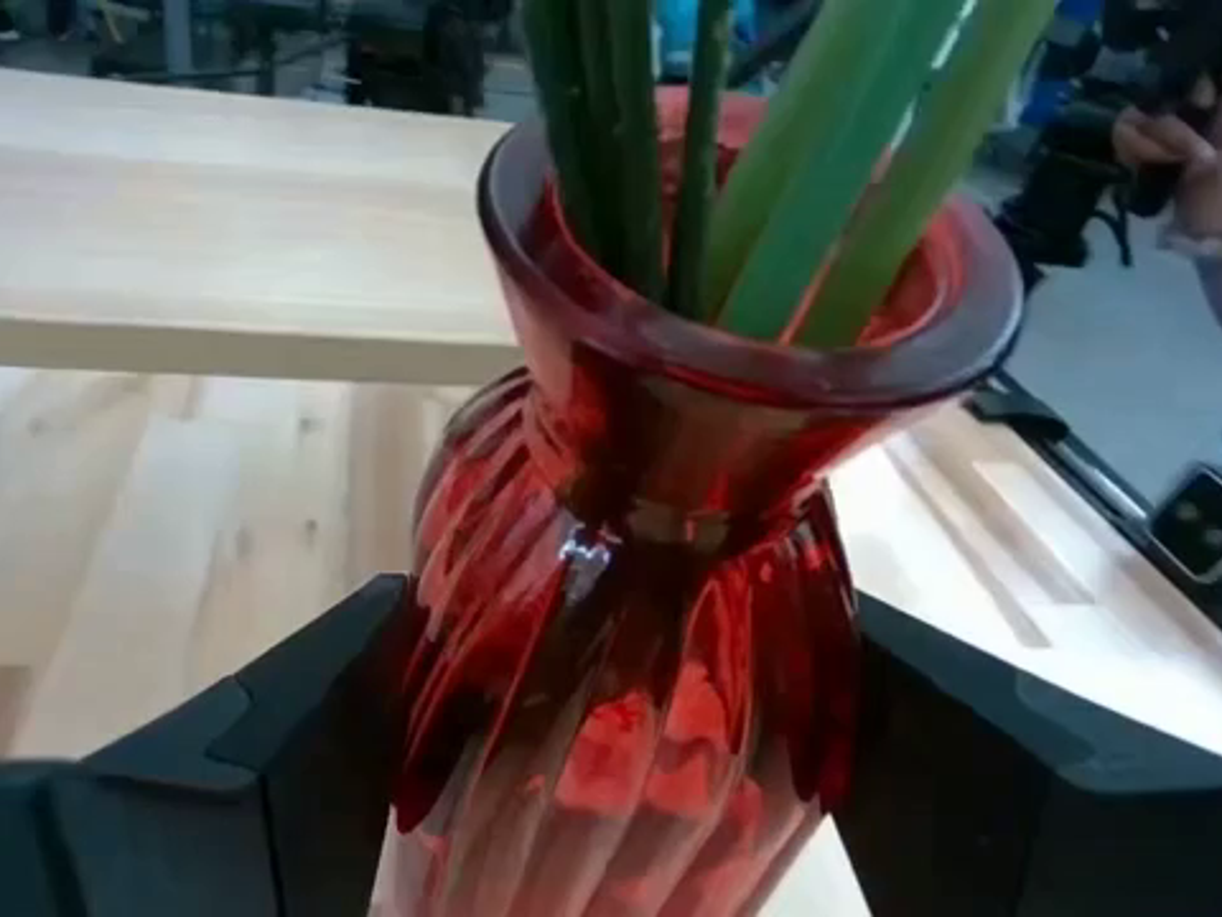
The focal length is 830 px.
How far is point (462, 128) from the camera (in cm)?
34.4
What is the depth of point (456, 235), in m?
0.244
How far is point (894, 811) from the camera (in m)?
0.078
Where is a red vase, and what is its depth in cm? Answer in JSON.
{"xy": [635, 671], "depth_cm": 7.6}
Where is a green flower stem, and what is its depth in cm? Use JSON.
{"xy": [963, 103], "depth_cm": 6.0}
